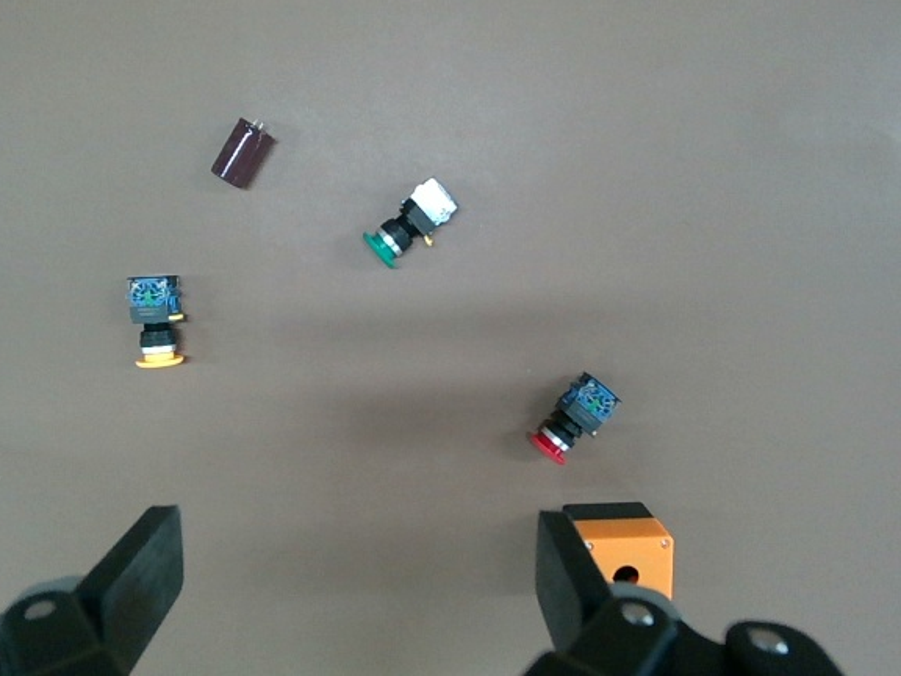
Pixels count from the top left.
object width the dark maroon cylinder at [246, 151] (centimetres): 3.1
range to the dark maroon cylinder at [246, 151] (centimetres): 49.5
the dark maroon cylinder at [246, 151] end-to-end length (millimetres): 55
